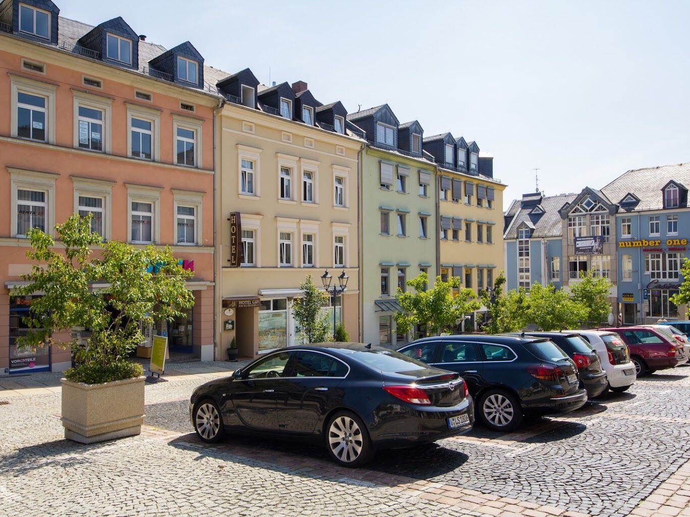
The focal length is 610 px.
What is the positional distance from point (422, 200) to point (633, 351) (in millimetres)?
19285

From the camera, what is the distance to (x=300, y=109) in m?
28.8

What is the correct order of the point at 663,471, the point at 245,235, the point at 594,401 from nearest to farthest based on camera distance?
the point at 663,471 < the point at 594,401 < the point at 245,235

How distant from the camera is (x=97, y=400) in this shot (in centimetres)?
923

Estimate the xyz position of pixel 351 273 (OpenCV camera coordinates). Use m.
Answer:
(0.33, 0.78, 31.18)

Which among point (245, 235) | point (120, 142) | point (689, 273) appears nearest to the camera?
point (120, 142)

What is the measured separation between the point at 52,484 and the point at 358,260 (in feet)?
82.6

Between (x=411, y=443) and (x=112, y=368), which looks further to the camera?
(x=112, y=368)

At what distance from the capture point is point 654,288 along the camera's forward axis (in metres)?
54.7

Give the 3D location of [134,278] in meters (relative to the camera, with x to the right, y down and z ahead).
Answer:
(-3.45, 0.33, 10.00)

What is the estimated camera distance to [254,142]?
86.1ft

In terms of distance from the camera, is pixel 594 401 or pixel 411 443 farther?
pixel 594 401

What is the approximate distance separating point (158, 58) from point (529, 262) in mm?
47514

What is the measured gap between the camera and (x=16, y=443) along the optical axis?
9605 mm

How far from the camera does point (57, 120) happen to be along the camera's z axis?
19852 millimetres

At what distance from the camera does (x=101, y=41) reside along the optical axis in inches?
840

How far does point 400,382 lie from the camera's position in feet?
25.3

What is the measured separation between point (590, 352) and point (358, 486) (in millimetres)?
7378

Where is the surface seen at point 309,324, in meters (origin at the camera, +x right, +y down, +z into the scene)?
(-1.36, 2.54, 23.56)

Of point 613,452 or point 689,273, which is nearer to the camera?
point 613,452

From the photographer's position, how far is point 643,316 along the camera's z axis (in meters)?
55.3

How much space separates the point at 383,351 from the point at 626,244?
176 ft

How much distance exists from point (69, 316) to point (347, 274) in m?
22.0
